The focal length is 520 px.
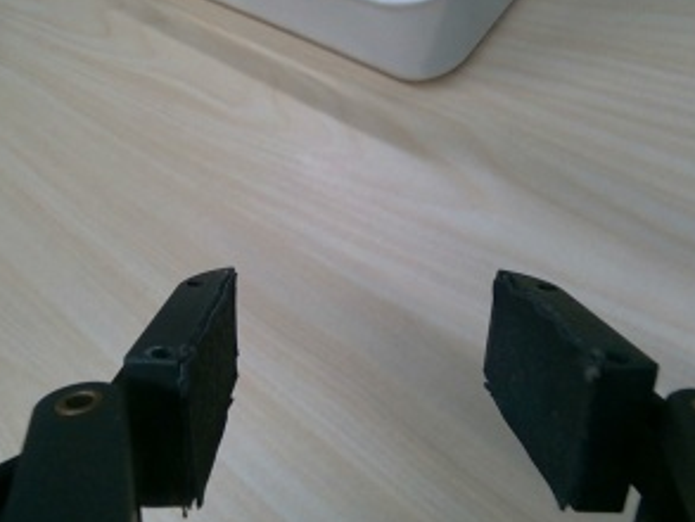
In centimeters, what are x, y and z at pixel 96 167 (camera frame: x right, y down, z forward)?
(-12.7, -4.7, 25.1)

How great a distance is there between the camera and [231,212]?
0.725 ft

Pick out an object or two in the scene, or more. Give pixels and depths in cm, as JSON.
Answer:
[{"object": "white container", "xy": [404, 29], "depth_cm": 19.0}]

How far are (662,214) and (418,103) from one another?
0.331 ft

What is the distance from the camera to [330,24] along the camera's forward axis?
0.221m

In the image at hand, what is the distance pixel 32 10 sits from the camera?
1.056ft

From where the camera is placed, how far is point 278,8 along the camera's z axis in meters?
0.237

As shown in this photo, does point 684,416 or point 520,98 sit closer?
point 684,416

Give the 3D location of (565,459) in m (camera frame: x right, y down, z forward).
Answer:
(0.031, 0.028, 0.075)

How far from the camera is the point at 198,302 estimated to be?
3.37 inches

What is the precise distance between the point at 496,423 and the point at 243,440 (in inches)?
3.40

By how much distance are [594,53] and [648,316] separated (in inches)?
4.32

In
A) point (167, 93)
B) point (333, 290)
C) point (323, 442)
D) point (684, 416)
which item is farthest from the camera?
point (167, 93)

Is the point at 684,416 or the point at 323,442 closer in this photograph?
the point at 684,416

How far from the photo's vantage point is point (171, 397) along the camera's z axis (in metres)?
0.068

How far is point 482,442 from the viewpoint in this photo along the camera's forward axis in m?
0.164

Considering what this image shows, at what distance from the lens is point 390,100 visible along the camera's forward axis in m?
0.226

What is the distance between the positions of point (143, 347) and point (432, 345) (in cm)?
12.4
